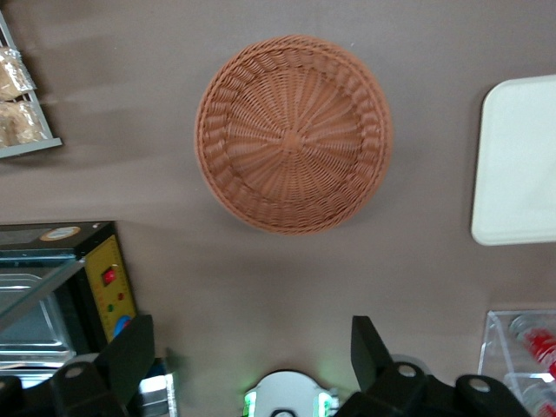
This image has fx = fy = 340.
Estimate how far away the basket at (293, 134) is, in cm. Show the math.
True span ≈ 28.9 cm
Opposite edges: (293, 36), (293, 234)
Span in the image = 234 − 36 = 198 px
Depth = focal length × true span / span in the image = 340 × 28.9 / 198 = 49.6 cm
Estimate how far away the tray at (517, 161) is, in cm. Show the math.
True span ≈ 27.1 cm
Opposite edges: (513, 80), (513, 244)
Span in the image = 244 − 80 = 164 px
Depth = focal length × true span / span in the image = 340 × 27.1 / 164 = 56.2 cm
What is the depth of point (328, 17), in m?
0.488
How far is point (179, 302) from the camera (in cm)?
69.1
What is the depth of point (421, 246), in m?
0.602
